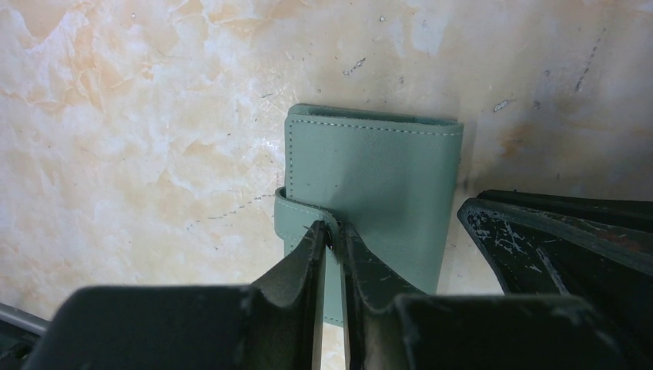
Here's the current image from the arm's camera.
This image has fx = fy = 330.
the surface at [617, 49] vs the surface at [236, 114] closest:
surface at [617, 49]
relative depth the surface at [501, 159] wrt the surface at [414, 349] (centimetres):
10.8
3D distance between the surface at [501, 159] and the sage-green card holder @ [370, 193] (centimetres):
5.7
